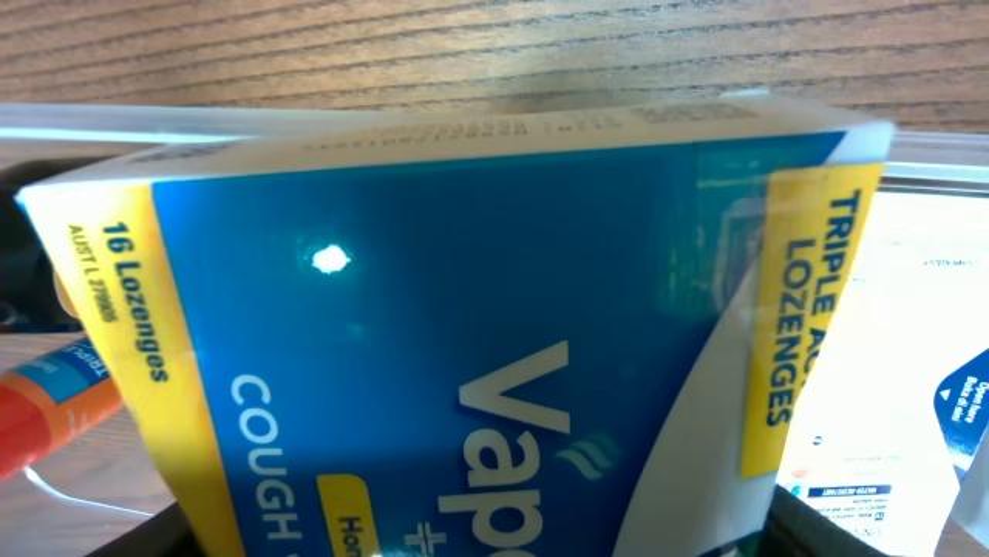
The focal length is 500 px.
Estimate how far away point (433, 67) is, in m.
0.173
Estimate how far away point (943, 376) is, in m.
0.174
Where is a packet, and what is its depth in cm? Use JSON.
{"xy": [452, 342], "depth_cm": 5.3}
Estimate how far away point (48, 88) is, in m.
0.200
